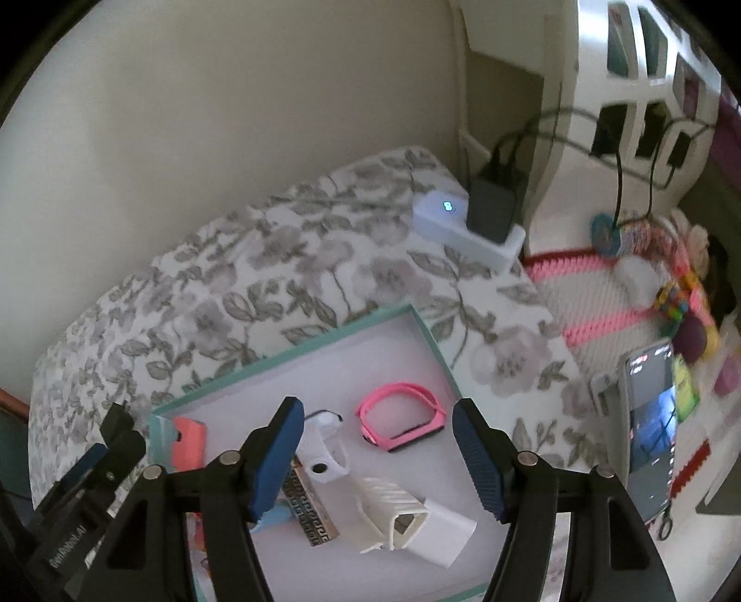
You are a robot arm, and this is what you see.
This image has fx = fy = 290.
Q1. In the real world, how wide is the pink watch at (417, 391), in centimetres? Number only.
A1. 6.0

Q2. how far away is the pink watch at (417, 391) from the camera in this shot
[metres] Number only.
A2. 0.209

